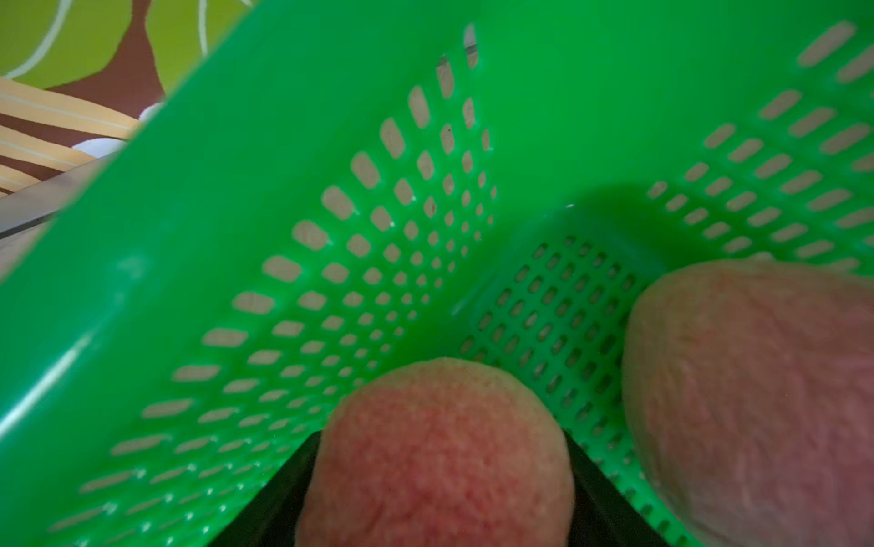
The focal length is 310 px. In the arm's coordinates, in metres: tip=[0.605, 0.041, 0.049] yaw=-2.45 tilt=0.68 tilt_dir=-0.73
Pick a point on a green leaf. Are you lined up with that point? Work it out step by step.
Green leaf: pixel (77, 23)
Where the gripper would land if lowered straight down: (437, 447)
Error right in the picture ≈ -0.156 m
Error up in the picture ≈ 0.154 m
Picture right, in the arm's axes = (cos(yaw), sin(yaw)) = (cos(-2.45), sin(-2.45)) = (-0.770, -0.638)
Picture up, in the arm's axes = (-sin(yaw), cos(yaw)) = (0.638, -0.770)
Move = error right × picture right + error up × picture up = -0.156 × (-0.770, -0.638) + 0.154 × (0.638, -0.770) = (0.218, -0.019) m
New position = tip + move = (0.605, 0.041) + (0.218, -0.019) = (0.823, 0.022) m
Length of the move = √(0.218² + (-0.019)²) = 0.219 m
Lined up (within 0.02 m)? 0.219 ≥ 0.02, so no
